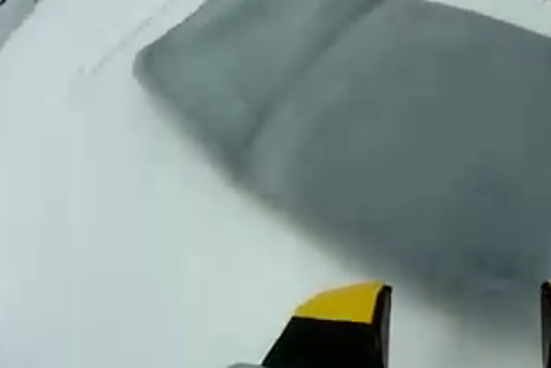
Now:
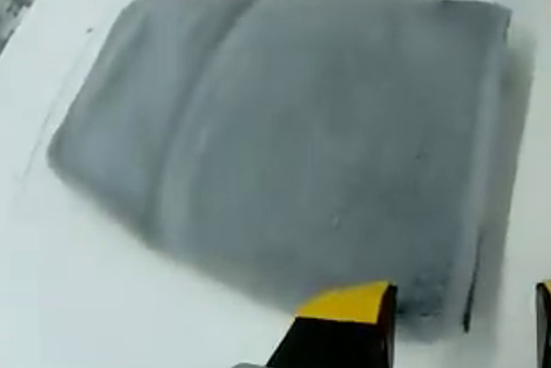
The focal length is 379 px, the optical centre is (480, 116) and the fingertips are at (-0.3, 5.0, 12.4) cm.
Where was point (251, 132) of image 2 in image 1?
[373, 109]
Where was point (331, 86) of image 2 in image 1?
[459, 90]
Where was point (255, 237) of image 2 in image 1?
[358, 203]
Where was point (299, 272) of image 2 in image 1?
[396, 246]
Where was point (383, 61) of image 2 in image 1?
[510, 82]
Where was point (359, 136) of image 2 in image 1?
[479, 142]
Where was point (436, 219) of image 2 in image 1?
[535, 231]
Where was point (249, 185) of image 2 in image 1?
[363, 155]
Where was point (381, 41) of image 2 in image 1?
[510, 64]
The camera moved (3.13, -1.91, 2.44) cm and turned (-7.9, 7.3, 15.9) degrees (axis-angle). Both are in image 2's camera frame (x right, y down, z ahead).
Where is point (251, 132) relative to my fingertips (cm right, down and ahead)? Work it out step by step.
In image 1: (373, 109)
Lens distortion: too large to triangulate
Depth ≈ 17.2 cm
Right of the camera ≈ -12.0 cm
Down from the camera ≈ 0.8 cm
From the fingertips = (right, down, depth) - fingertips = (-12.0, 0.8, 17.2) - (-0.3, 5.0, 12.4) = (-11.7, -4.2, 4.8) cm
Between the fingers? no
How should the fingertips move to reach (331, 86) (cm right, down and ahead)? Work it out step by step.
In image 1: (459, 90)
Lens distortion: too large to triangulate
Depth ≈ 18.5 cm
Right of the camera ≈ -7.7 cm
Down from the camera ≈ -1.6 cm
From the fingertips = (right, down, depth) - fingertips = (-7.7, -1.6, 18.5) - (-0.3, 5.0, 12.4) = (-7.4, -6.6, 6.1) cm
Between the fingers? no
